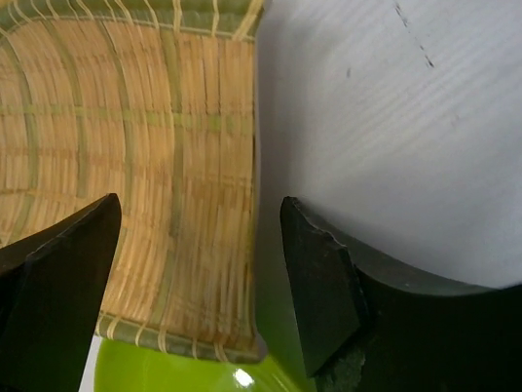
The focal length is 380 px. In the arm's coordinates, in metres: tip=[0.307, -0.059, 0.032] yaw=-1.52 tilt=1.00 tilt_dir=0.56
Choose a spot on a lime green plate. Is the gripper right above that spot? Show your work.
Lime green plate: pixel (129, 368)
Spot straight below the gripper: (200, 206)
Gap right in the picture ≈ -0.061 m
Gap up in the picture ≈ -0.097 m
Picture right, in the arm's axes = (cos(yaw), sin(yaw)) = (cos(-1.52), sin(-1.52)) = (0.051, -0.999)
Picture up, in the arm's axes = (-sin(yaw), cos(yaw)) = (0.999, 0.051)
Move = gap right · picture right + gap up · picture up = -0.061 · (0.051, -0.999) + (-0.097) · (0.999, 0.051) = (-0.100, 0.056) m
Goal = tip + move = (0.307, -0.059) + (-0.100, 0.056) = (0.207, -0.003) m
Length of the move = √((-0.100)² + 0.056²) = 0.115 m
Lined up (within 0.02 m)? 0.115 ≥ 0.02, so no
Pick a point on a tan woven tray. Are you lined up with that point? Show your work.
Tan woven tray: pixel (115, 87)
Spot straight below the gripper: (200, 206)
Gap right in the picture ≈ -0.057 m
Gap up in the picture ≈ 0.051 m
Picture right, in the arm's axes = (cos(yaw), sin(yaw)) = (cos(-1.52), sin(-1.52)) = (0.051, -0.999)
Picture up, in the arm's axes = (-sin(yaw), cos(yaw)) = (0.999, 0.051)
Move = gap right · picture right + gap up · picture up = -0.057 · (0.051, -0.999) + 0.051 · (0.999, 0.051) = (0.048, 0.060) m
Goal = tip + move = (0.307, -0.059) + (0.048, 0.060) = (0.355, 0.001) m
Length of the move = √(0.048² + 0.060²) = 0.077 m
Lined up (within 0.02 m)? 0.077 ≥ 0.02, so no
